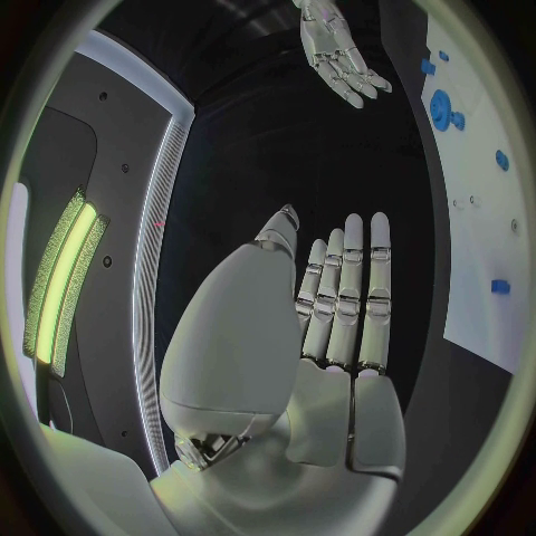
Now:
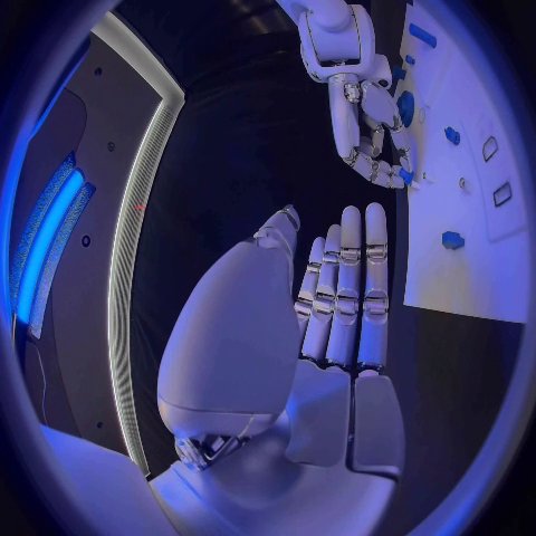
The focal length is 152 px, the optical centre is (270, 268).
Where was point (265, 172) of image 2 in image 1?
[285, 181]
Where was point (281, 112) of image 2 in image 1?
[297, 114]
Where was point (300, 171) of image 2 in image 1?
[323, 177]
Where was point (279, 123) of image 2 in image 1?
[295, 127]
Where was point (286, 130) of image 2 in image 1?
[303, 133]
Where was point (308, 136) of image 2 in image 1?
[328, 138]
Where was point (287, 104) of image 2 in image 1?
[302, 105]
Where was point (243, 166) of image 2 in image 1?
[262, 177]
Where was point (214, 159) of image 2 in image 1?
[231, 170]
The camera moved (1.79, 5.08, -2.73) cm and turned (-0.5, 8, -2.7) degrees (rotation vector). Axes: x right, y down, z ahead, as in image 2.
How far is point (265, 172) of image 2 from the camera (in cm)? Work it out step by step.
Match in image 1: (285, 181)
Lens distortion: too large to triangulate
Depth by eye ≈ 71.2 cm
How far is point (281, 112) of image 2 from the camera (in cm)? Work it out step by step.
Match in image 1: (297, 114)
Lens distortion: too large to triangulate
Depth by eye ≈ 71.8 cm
